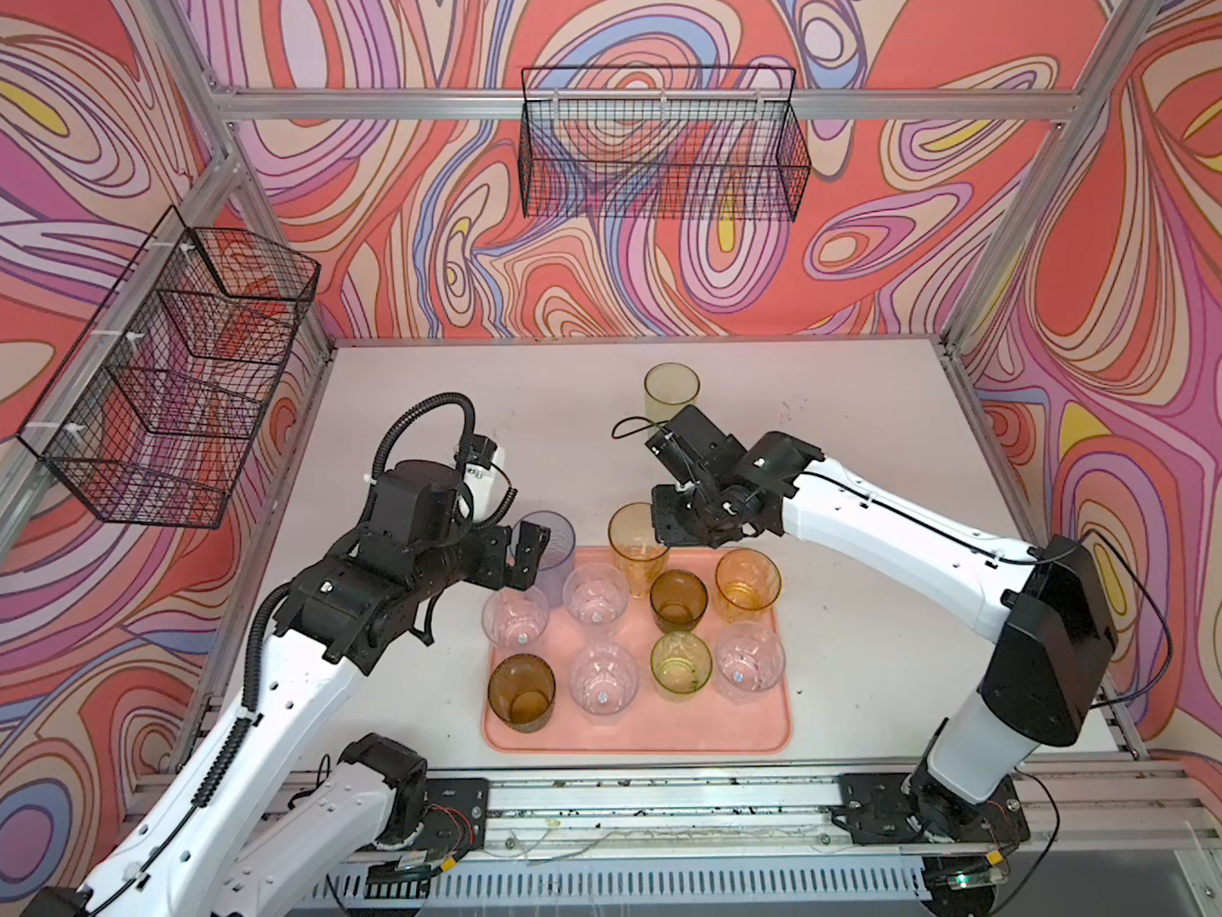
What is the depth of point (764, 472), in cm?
57.6
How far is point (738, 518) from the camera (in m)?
0.588
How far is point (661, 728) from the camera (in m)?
0.815
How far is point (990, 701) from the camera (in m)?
0.493
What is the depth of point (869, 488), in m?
0.541
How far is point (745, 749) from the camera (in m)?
0.791
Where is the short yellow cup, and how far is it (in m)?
(746, 582), 0.921 m
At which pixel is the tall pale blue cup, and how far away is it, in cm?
(551, 581), 84.9 cm
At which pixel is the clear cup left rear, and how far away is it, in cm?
(515, 620), 88.4 cm
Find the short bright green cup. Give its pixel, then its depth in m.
(681, 663), 0.851 m
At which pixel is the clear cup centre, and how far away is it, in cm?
(749, 657), 85.4 cm
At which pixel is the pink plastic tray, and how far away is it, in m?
(615, 672), 0.831 m
